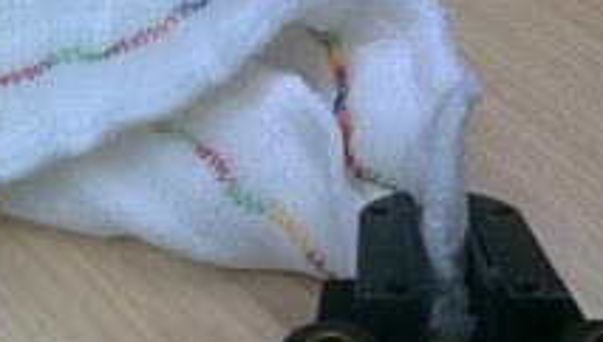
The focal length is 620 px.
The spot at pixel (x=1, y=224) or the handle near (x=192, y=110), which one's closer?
I can't find the handle in this picture.
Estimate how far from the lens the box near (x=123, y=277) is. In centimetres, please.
I'd need a view that shows the box, and this one doesn't.
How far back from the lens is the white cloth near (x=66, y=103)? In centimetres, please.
13.3 centimetres
